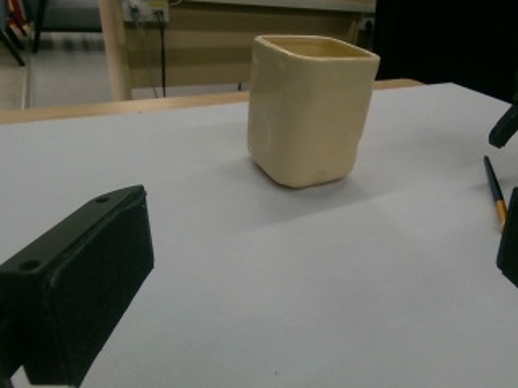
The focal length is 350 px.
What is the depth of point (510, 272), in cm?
9.0
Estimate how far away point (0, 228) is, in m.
0.23
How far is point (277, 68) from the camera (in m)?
0.26
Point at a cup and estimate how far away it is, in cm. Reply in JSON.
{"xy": [313, 70], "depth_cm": 24.4}
